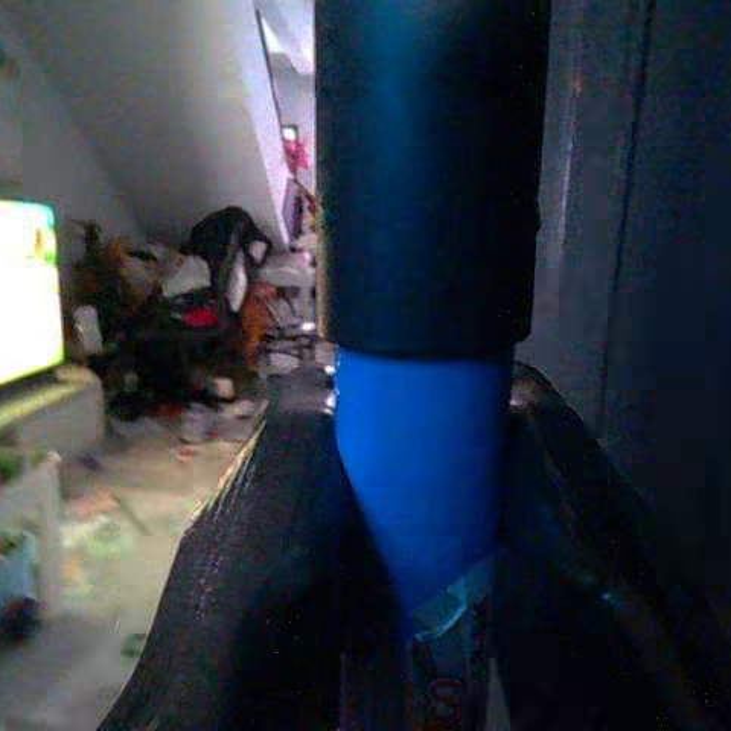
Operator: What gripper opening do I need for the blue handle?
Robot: Probably around 1.6cm.
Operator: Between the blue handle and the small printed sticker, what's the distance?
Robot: Best guess: 2.5cm.
